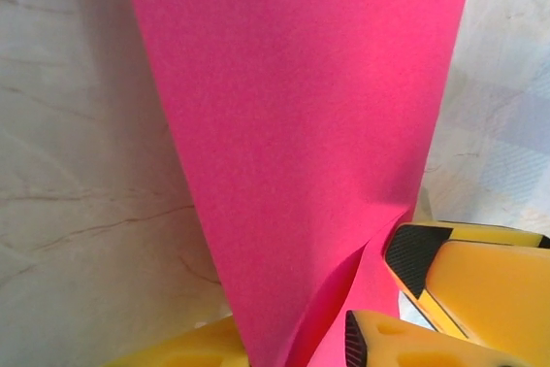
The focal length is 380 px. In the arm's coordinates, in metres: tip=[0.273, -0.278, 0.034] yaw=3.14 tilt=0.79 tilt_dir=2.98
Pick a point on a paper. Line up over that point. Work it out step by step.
Paper: pixel (301, 116)
Where the gripper would land: (300, 323)
Offset right in the picture ≈ 0.010 m
Offset up in the picture ≈ 0.050 m
Picture right, in the arm's axes = (cos(yaw), sin(yaw)) = (cos(3.14), sin(3.14)) = (-1.000, 0.002)
Picture up, in the arm's axes = (-sin(yaw), cos(yaw)) = (-0.002, -1.000)
Move = offset right × picture right + offset up × picture up = 0.010 × (-1.000, 0.002) + 0.050 × (-0.002, -1.000) = (-0.010, -0.050) m
New position = tip + move = (0.273, -0.278) + (-0.010, -0.050) = (0.263, -0.328) m
Length of the move = √((-0.010)² + (-0.050)²) = 0.051 m
Lined up before moving (within 0.02 m)? 0.051 ≥ 0.02, so no
